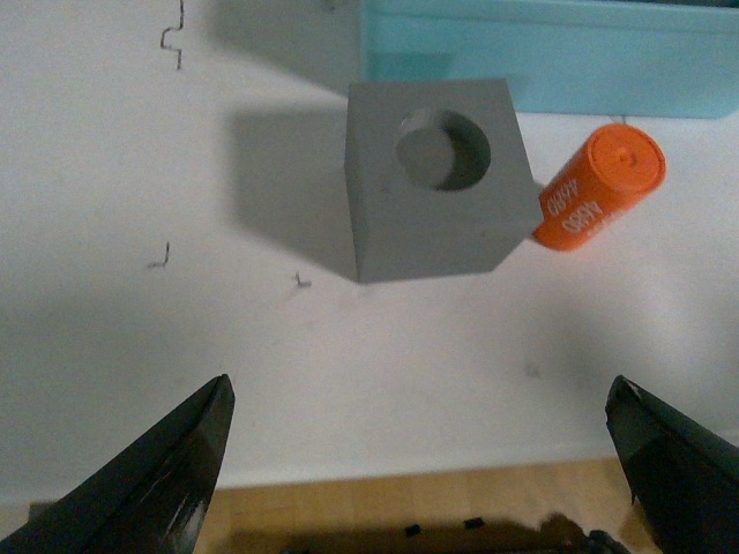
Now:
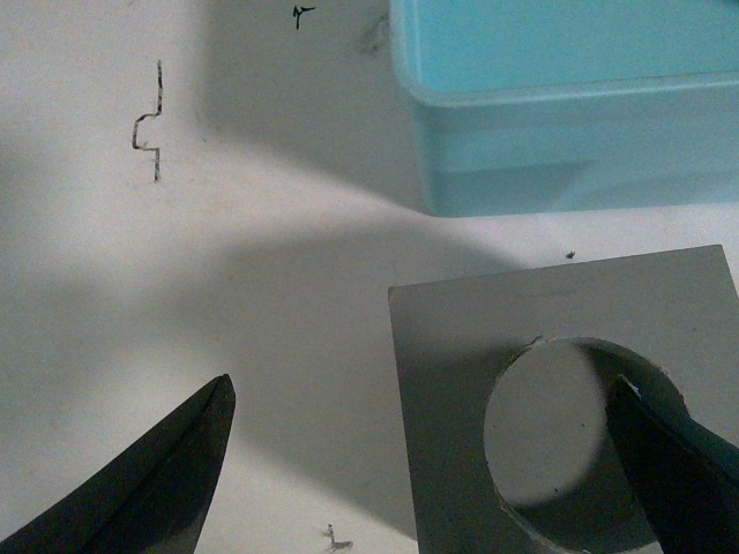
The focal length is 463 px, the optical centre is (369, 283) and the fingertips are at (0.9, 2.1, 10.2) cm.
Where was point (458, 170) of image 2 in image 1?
[386, 51]
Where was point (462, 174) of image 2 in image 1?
[387, 55]
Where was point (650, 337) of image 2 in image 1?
[473, 112]
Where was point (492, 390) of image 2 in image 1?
[399, 126]
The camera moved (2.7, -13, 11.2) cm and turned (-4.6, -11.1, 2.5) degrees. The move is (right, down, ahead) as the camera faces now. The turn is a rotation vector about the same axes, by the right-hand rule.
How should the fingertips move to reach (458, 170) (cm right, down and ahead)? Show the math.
Same point in image 1: (386, 51)
Lens distortion: small
Without the rotation = (386, 51) rotated by (4.6, 11.1, -2.5) degrees = (469, -7)
Disparity in y = -7 - 170 = -177 px
Pixels from centre = -7 - 283 = -290 px
Depth = (focal length * move down - pixels from centre * move ahead) / disparity = (463 * (-13) - (-290) * 11.2) / (-177) = (-6019 - (-3248)) / (-177) = -2771 / (-177) = 15.7 cm
Right of the camera = (x - centre x) * depth / focal length = (458 - 369) * 15.7 / 463 = 3.0 cm
Down from the camera = (y - centre y) * depth / focal length = (170 - 283) * 15.7 / 463 = -3.8 cm
From the fingertips = (right, down, depth) - fingertips = (3.0, -3.8, 15.7) - (0.9, 2.1, 10.2) = (2.1, -5.9, 5.5) cm
Between the fingers? no
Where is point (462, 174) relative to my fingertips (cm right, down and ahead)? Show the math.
Same point in image 1: (387, 55)
Lens distortion: small
Without the rotation = (387, 55) rotated by (4.6, 11.1, -2.5) degrees = (470, -3)
Disparity in y = -3 - 174 = -177 px
Pixels from centre = -3 - 283 = -286 px
Depth = (focal length * move down - pixels from centre * move ahead) / disparity = (463 * (-13) - (-286) * 11.2) / (-177) = (-6019 - (-3203.2)) / (-177) = -2815.8 / (-177) = 15.9 cm
Right of the camera = (x - centre x) * depth / focal length = (462 - 369) * 15.9 / 463 = 3.2 cm
Down from the camera = (y - centre y) * depth / focal length = (174 - 283) * 15.9 / 463 = -3.7 cm
From the fingertips = (right, down, depth) - fingertips = (3.2, -3.7, 15.9) - (0.9, 2.1, 10.2) = (2.3, -5.8, 5.7) cm
Between the fingers? no
